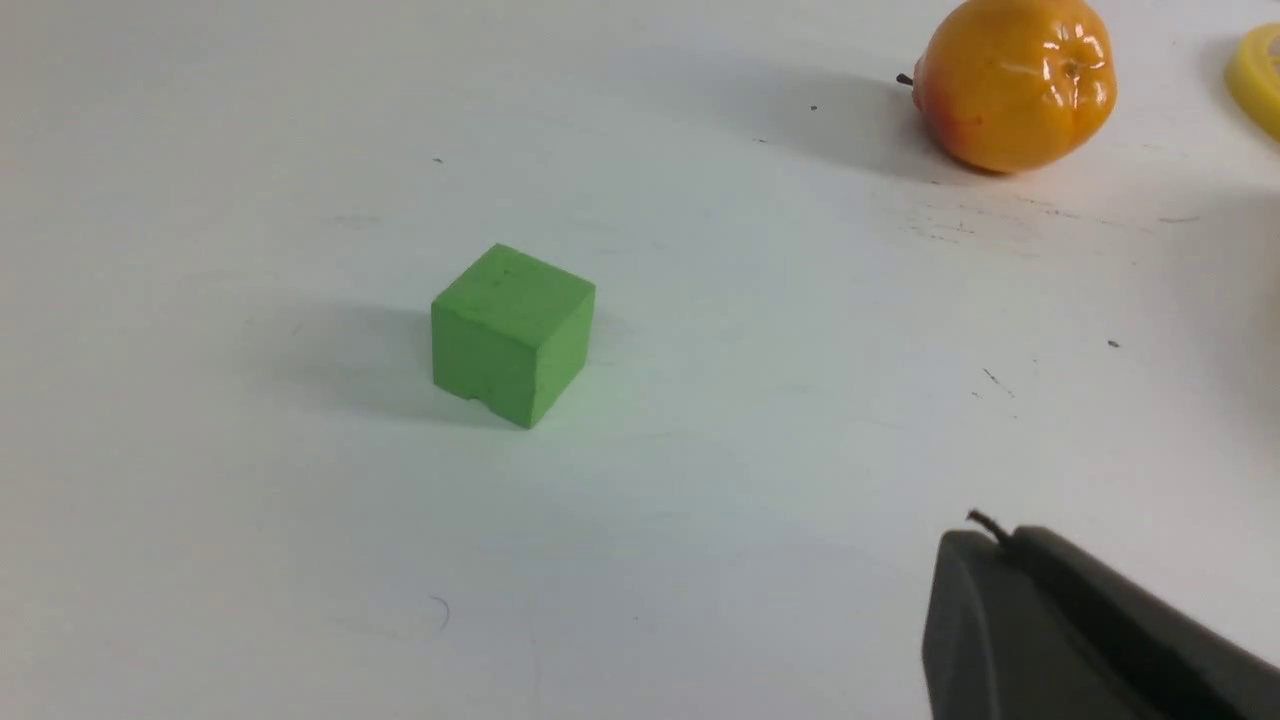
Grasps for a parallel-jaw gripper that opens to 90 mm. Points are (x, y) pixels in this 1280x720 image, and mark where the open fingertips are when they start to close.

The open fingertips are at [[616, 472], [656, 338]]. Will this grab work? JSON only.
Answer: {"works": false, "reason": "misses"}

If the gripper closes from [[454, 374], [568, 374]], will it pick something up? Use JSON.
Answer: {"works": false, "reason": "too_narrow"}

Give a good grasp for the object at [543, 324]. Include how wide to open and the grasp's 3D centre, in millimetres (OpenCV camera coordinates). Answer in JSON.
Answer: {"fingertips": [[394, 317], [632, 406]], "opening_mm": 79, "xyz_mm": [-41, -3, 275]}

